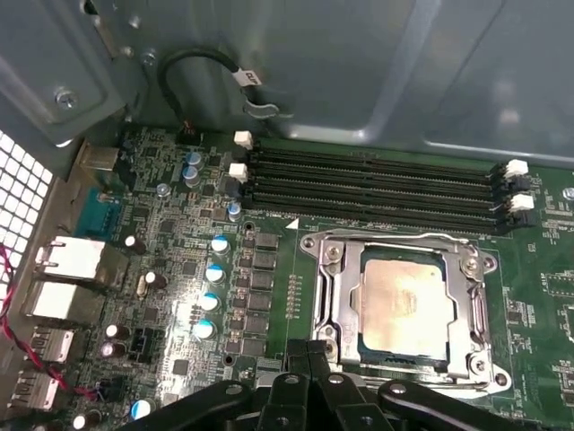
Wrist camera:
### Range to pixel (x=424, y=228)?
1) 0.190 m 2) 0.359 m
1)

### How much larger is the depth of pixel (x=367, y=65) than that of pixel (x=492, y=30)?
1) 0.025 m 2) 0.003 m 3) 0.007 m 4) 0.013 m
1)

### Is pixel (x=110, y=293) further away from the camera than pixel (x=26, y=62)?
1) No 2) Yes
2)

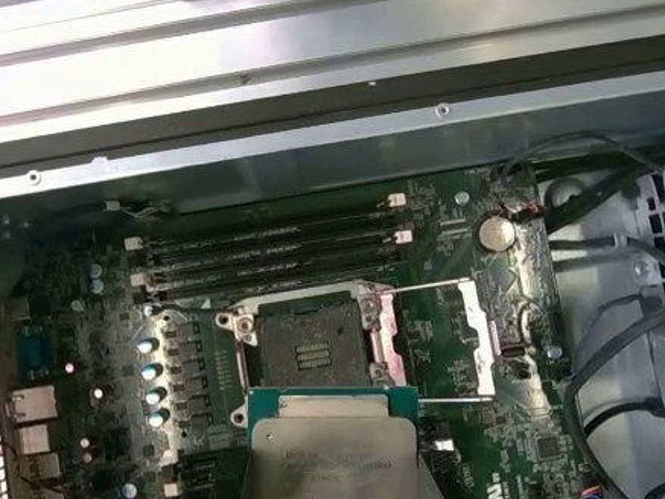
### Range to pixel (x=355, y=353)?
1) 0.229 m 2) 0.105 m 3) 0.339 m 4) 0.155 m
3)

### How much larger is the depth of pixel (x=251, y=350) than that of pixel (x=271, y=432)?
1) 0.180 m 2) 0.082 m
1)

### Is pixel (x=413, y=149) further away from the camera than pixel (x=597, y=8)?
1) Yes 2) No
2)

